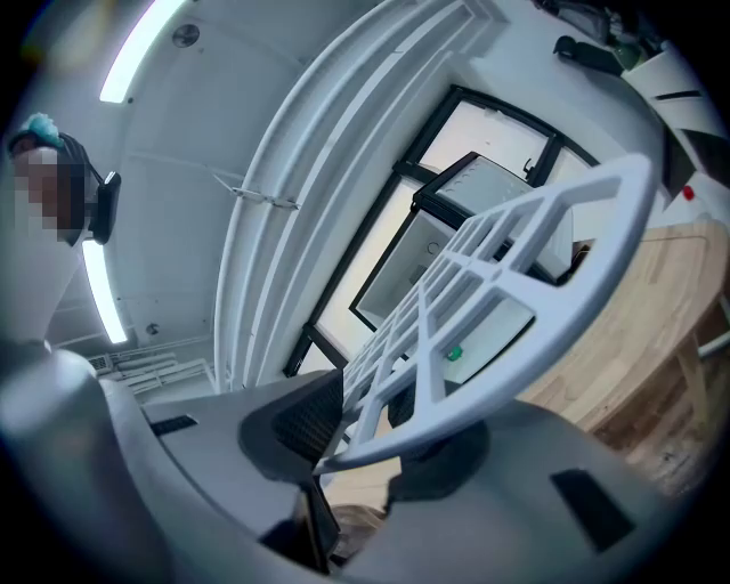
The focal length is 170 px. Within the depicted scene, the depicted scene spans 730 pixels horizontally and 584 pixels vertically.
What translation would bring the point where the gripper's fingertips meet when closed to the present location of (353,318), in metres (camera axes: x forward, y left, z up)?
(1.372, 0.103, -0.210)

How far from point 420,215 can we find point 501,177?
332 millimetres

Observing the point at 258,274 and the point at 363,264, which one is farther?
the point at 363,264

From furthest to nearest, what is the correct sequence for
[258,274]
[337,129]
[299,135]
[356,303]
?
[258,274], [337,129], [299,135], [356,303]

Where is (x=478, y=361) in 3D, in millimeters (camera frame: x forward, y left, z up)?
(432, -331, -213)

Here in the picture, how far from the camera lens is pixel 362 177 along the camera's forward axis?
967 millimetres

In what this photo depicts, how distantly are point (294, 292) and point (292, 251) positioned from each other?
331 millimetres

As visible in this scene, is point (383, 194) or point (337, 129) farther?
point (383, 194)

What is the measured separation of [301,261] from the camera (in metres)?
1.272

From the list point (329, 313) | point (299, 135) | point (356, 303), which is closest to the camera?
point (356, 303)

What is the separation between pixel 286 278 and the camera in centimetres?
137.5

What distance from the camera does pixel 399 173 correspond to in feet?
3.576

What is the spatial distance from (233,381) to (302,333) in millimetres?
1095

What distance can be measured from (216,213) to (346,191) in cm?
157.6

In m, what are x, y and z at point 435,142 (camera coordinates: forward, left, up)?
(0.953, -0.492, 1.040)

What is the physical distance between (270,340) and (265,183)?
1491mm

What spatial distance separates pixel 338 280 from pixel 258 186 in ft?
3.091

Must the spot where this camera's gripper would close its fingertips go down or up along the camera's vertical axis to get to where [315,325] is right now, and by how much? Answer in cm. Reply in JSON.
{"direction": "down", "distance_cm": 33.1}

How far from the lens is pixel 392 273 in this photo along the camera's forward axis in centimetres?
59.5

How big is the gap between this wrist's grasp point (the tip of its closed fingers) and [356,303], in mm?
468

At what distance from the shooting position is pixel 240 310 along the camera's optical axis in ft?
3.851

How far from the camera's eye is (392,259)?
1.694 feet

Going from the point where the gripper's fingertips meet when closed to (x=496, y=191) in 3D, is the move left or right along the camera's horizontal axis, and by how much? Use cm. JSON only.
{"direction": "right", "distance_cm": 39.7}

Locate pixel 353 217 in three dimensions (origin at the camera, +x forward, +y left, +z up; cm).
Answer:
(116.8, 9.0, 50.6)

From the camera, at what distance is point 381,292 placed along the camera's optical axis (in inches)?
24.87

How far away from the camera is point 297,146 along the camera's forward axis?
2.451 ft

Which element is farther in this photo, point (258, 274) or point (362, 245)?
point (362, 245)
